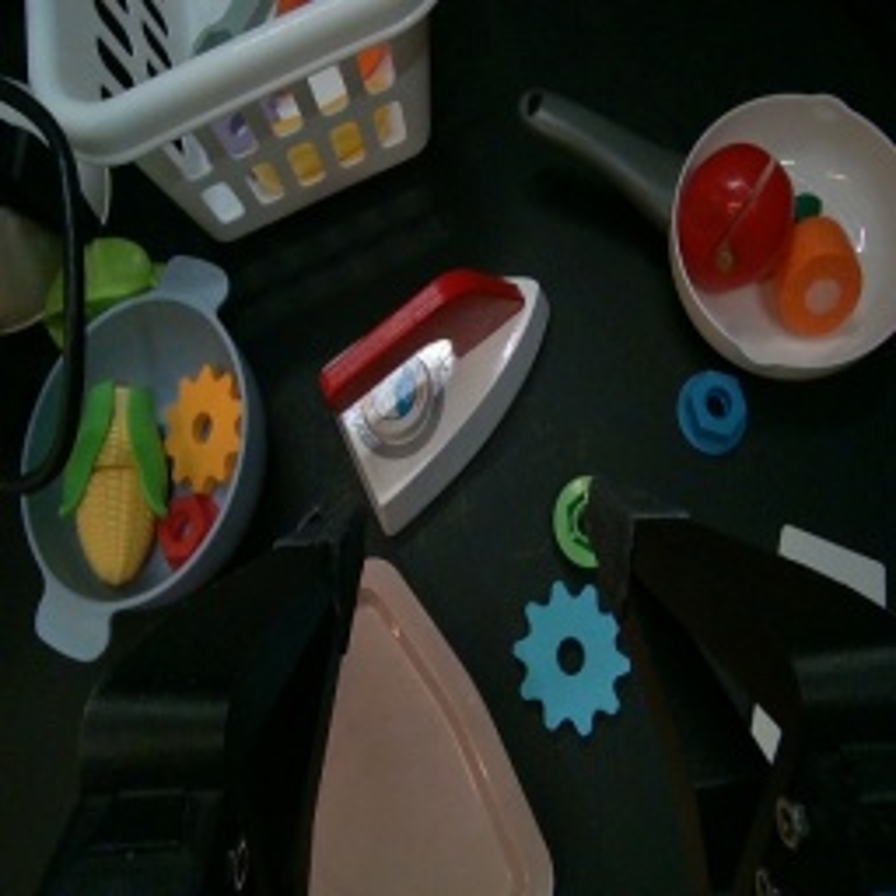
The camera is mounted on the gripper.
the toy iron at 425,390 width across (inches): 2.9
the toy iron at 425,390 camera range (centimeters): 26.3
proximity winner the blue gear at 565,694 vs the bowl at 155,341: blue gear
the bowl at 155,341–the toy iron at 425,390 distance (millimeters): 148
